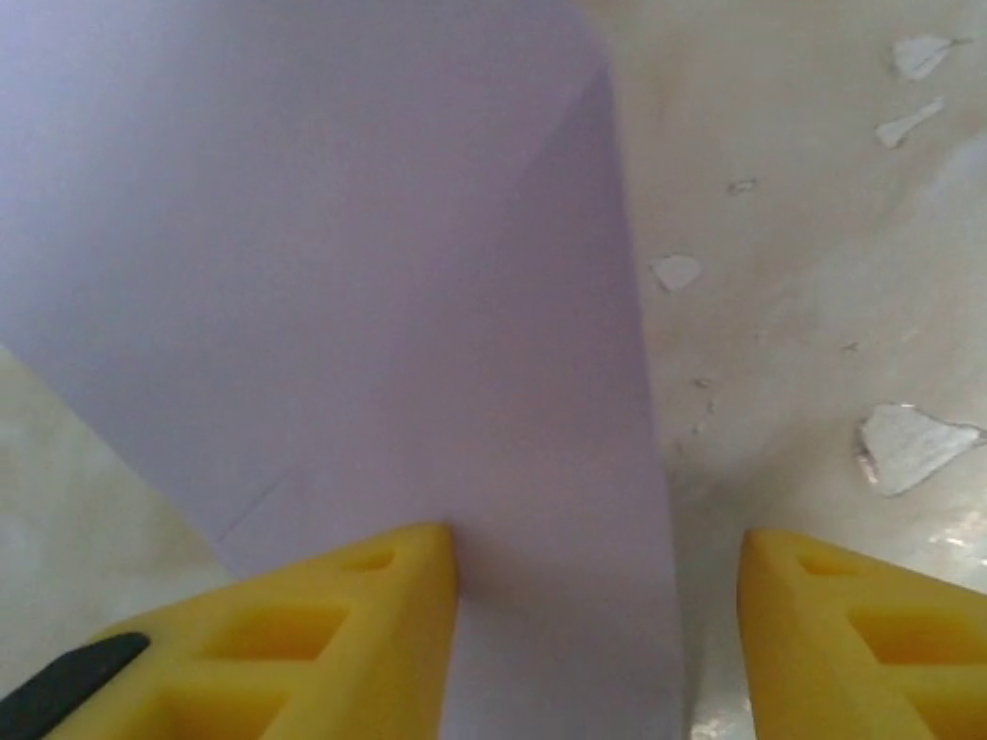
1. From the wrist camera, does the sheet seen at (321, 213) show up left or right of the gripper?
The sheet seen at (321, 213)? left.
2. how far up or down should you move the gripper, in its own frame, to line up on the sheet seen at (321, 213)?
The gripper should go 1.2 in up.
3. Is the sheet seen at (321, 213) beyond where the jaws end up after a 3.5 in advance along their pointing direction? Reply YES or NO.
NO
